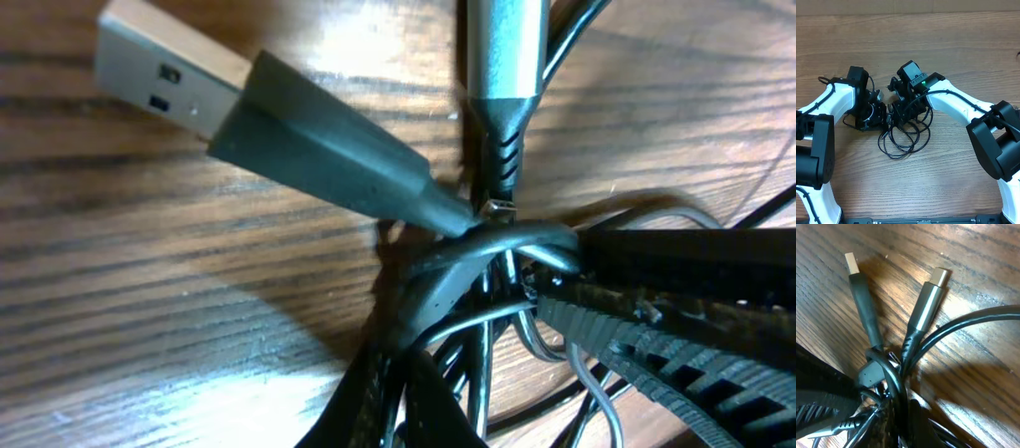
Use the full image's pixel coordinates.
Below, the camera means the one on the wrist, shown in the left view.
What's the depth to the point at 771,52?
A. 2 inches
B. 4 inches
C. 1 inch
B. 4 inches
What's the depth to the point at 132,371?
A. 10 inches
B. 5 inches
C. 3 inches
C. 3 inches
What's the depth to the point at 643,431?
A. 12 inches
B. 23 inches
A. 12 inches
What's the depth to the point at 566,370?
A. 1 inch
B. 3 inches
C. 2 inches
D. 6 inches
D. 6 inches
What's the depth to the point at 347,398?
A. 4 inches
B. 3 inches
B. 3 inches
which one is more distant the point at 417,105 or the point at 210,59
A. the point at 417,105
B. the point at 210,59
A. the point at 417,105
